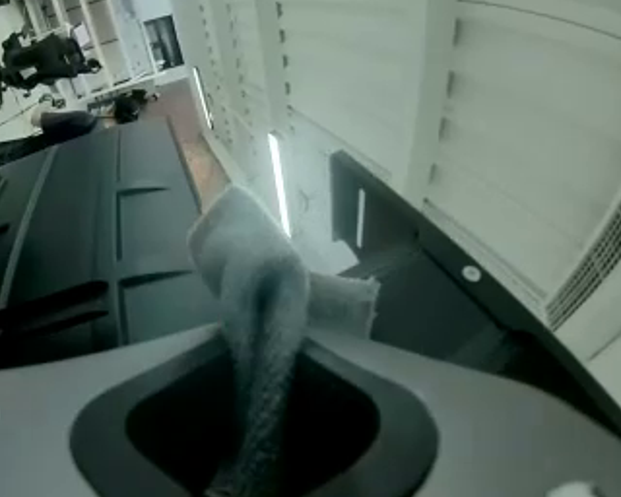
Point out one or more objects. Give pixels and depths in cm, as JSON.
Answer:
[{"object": "cloth", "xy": [261, 282], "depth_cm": 9.1}]

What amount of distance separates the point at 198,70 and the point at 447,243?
5390 mm

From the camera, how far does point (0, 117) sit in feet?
6.085

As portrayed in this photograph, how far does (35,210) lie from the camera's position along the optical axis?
0.302 meters

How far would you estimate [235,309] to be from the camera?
90mm

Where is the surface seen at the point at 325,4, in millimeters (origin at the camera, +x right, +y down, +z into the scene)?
(153, -1606, 1545)

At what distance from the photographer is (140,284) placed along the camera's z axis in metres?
0.257

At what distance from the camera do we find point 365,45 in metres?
1.482

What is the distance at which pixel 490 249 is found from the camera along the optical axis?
1457mm

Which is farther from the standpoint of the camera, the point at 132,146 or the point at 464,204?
the point at 464,204

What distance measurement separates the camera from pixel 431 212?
1.730 metres

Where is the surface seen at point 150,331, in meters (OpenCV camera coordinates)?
(-0.130, 0.074, 0.228)

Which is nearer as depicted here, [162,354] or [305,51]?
[162,354]

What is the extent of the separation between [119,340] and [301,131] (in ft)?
9.222

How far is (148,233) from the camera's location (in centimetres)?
30.5

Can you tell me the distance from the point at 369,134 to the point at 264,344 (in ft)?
6.599

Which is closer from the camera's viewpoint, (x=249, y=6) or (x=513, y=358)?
(x=513, y=358)

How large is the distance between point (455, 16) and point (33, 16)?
5.405 m
